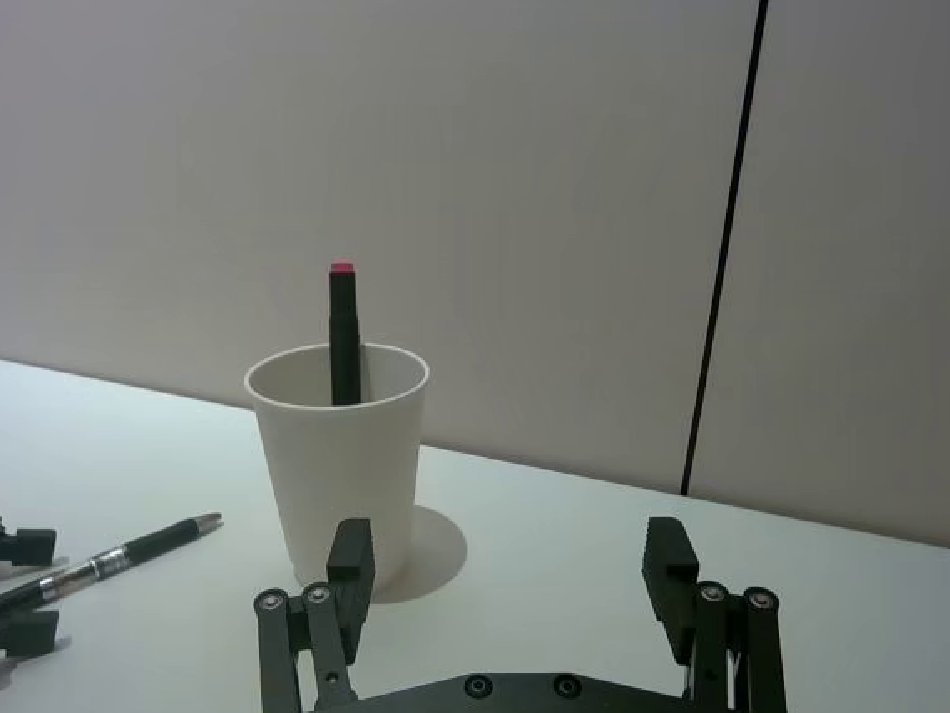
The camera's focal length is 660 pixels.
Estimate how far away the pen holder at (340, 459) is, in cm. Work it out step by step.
Real span ≈ 6.8 cm
Opposite edges: (268, 462), (415, 466)
Span in pixels = √((415 - 268)² + (466 - 462)²) = 147 px
Depth = focal length · real span / span in pixels = 660 · 6.8 / 147 = 30.5 cm
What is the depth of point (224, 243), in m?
0.499
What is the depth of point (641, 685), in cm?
28.8
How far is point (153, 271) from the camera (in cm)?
53.7
